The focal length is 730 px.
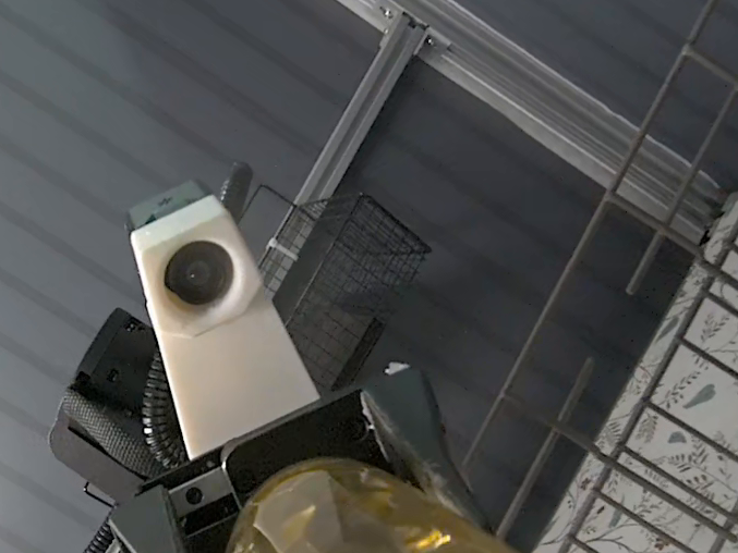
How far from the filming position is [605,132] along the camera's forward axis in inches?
35.41

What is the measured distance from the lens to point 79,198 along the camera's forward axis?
760 millimetres

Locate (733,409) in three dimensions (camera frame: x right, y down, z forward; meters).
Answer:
(0.289, 0.110, 0.675)

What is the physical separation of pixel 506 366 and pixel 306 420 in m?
0.664

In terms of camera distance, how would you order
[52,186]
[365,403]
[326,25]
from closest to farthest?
[365,403]
[52,186]
[326,25]

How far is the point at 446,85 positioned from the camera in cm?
88.8

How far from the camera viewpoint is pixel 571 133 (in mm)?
896

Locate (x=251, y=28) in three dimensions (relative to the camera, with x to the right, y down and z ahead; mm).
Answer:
(-136, -247, 832)

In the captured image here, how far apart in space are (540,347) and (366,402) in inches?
26.76

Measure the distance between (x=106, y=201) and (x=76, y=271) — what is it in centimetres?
7.7

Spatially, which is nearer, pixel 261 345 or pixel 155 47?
pixel 261 345

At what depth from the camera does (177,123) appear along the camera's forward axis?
79.9cm

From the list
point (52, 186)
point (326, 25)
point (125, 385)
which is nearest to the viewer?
point (125, 385)

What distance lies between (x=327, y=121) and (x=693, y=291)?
1.332 ft

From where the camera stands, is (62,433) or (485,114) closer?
(62,433)

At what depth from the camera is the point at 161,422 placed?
295 millimetres

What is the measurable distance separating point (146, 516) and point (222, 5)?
2.324ft

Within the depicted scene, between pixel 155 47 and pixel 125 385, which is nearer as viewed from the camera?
pixel 125 385

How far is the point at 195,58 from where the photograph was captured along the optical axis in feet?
2.664

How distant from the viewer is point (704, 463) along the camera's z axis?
26.06 inches

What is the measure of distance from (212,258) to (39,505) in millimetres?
616

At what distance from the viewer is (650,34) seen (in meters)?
0.773

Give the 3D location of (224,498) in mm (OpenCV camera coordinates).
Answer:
(-49, 69, 233)
